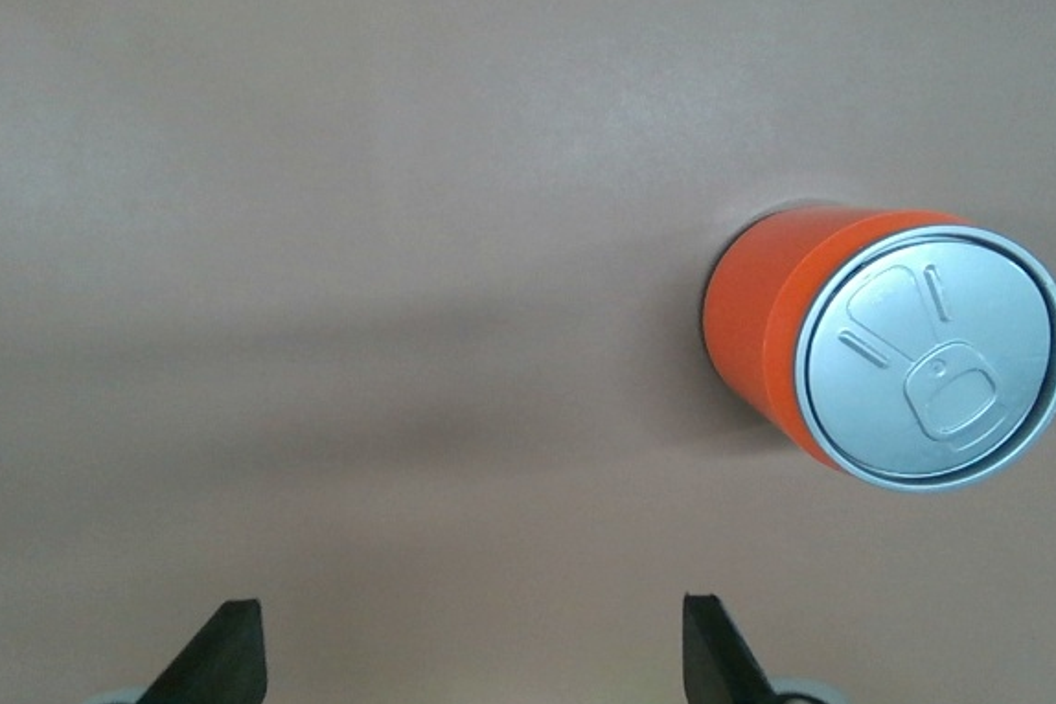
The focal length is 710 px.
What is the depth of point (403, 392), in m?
0.641
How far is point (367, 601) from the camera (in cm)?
68.5
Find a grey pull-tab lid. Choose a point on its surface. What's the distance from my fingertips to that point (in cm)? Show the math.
Where the fingertips would meet: at (474, 607), depth ~ 16.4 cm
Grey pull-tab lid: at (935, 344), depth ~ 42.3 cm
Ahead = object depth - fingertip depth = 42.3 - 16.4 = 25.9 cm
Right of the fingertips ~ 25.9 cm
Down from the fingertips ~ -6.2 cm
Straight-line distance = sqrt(ahead**2 + right**2 + down**2) = sqrt(25.9**2 + 25.9**2 + (-6.2)**2) = 37.1 cm
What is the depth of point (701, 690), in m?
0.146
